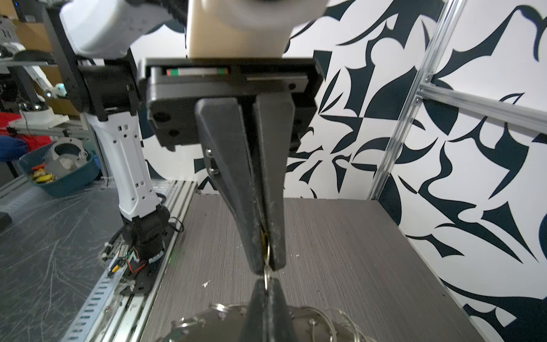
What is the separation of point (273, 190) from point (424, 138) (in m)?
0.765

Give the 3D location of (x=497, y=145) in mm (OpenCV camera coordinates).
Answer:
(512, -55, 490)

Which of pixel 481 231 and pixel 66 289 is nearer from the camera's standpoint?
pixel 66 289

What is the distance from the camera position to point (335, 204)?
78.8 cm

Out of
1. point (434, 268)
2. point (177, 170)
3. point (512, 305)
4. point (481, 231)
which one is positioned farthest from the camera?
point (177, 170)

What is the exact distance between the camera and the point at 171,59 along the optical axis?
10.1 centimetres

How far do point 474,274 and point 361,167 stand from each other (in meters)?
0.428

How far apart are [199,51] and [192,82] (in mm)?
15

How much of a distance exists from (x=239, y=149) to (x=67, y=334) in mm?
529

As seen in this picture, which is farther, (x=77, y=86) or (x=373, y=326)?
(x=373, y=326)

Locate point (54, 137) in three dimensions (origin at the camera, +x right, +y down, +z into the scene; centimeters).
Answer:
(-107.0, -15.6, 97.6)

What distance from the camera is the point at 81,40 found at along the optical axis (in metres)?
0.253

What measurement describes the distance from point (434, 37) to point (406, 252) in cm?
60.7

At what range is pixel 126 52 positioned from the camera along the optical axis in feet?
0.955

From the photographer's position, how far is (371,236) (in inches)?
26.48

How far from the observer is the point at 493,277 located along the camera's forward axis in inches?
18.99

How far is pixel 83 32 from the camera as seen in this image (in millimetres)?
245

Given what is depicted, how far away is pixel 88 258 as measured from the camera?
484mm

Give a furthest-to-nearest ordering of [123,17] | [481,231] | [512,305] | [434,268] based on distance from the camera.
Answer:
[434,268], [481,231], [512,305], [123,17]

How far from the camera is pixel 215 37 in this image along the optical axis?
93 millimetres

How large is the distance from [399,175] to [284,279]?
1.843 ft

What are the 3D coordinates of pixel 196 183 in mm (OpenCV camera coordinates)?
(-300, 44, 795)

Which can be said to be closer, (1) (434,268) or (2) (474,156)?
(2) (474,156)
